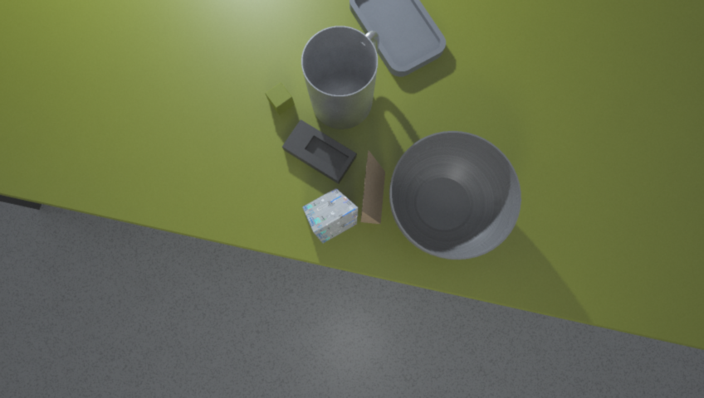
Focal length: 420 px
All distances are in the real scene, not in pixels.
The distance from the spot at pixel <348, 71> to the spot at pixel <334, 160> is 0.127 m.
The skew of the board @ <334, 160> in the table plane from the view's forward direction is 58°.
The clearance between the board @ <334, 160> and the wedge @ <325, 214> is 0.007 m.
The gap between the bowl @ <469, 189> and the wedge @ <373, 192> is 0.018 m.
